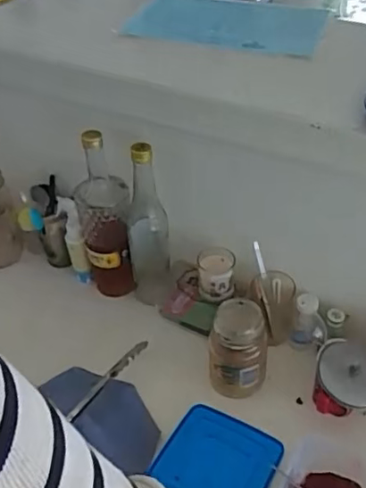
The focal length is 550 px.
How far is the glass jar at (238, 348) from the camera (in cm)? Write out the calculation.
Edge pixels: (240, 297), (235, 398)
Real size ≈ 13.6 cm
Apparent size = sqrt((240 - 235)^2 + (398 - 297)^2) = 101 px
Distance from the camera = focal length * real size / apparent size = 550 * 13.6 / 101 = 74.1 cm
